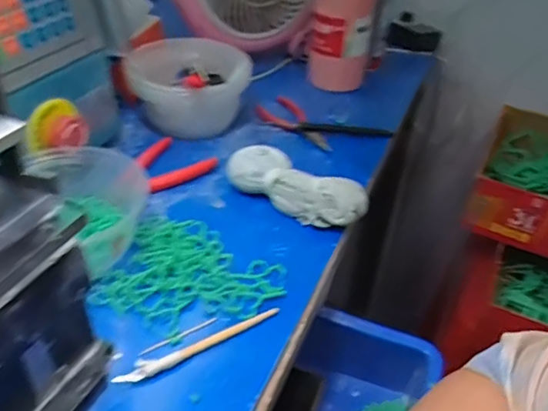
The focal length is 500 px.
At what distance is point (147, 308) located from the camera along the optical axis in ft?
1.232

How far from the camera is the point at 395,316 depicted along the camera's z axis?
114.0cm

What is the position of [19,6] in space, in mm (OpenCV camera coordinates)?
(-204, -159, 402)

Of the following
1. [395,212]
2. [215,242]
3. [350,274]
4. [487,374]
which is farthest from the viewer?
[350,274]

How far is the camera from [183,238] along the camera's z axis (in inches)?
17.02

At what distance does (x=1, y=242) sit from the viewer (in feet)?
0.739

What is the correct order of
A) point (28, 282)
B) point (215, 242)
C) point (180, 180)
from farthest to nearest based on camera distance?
point (180, 180) > point (215, 242) > point (28, 282)

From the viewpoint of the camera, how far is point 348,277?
110.2cm

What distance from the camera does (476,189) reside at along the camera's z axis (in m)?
0.707

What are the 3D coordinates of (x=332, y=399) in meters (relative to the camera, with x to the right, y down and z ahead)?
(0.055, 0.184, 0.478)

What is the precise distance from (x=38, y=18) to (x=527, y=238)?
65.6 centimetres

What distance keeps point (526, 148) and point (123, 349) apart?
30.88 inches

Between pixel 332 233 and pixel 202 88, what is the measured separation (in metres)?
0.198

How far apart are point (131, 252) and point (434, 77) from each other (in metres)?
0.572

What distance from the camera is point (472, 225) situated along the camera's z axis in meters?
0.744

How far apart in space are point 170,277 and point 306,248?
117 millimetres

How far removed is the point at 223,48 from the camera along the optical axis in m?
0.566

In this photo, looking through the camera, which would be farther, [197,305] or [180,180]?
[180,180]

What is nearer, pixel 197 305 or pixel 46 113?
pixel 197 305

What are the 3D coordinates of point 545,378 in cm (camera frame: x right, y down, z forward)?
(14.3, 9.1, 26.5)

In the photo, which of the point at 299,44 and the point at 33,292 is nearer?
the point at 33,292

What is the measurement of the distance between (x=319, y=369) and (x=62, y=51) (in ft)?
1.246

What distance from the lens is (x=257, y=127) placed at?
1.951ft
